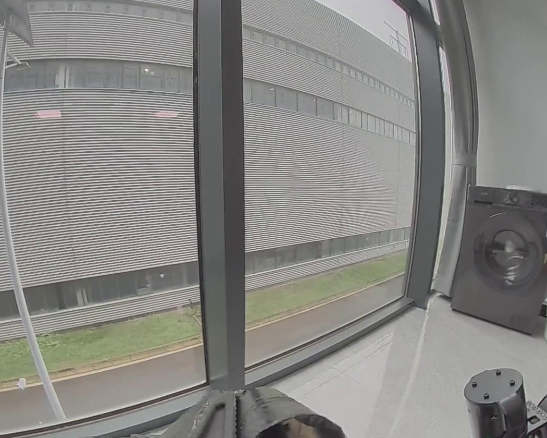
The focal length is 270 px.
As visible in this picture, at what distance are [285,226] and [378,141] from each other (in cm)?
69.8

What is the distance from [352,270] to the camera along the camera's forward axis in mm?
1289

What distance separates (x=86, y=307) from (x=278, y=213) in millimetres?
681

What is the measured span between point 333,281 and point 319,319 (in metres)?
0.185

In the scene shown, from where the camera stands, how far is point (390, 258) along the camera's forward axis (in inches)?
59.96

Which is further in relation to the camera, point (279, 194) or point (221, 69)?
point (279, 194)

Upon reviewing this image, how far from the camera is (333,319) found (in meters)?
1.264

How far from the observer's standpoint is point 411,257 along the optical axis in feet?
5.501

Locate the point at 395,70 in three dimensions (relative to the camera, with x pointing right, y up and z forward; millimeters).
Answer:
(664, 807, 1337)

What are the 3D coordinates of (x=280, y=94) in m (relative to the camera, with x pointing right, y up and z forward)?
(0.029, 0.424, 0.896)

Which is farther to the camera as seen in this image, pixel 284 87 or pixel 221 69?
pixel 284 87

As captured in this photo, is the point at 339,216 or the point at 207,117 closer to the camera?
the point at 207,117

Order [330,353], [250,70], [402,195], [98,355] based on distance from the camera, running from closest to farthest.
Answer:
1. [98,355]
2. [250,70]
3. [330,353]
4. [402,195]

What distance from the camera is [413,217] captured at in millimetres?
1638

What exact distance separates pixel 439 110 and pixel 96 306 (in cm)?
192.3

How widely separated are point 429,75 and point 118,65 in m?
1.655

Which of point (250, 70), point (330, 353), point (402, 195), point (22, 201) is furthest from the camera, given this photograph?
point (402, 195)

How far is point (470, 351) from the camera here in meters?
1.135

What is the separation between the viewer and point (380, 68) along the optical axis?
1249mm

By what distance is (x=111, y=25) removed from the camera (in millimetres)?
564

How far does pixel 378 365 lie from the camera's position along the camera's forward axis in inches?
42.75

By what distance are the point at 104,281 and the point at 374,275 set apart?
130.8 cm

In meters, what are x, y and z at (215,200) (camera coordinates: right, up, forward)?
(-0.150, 0.050, 0.702)
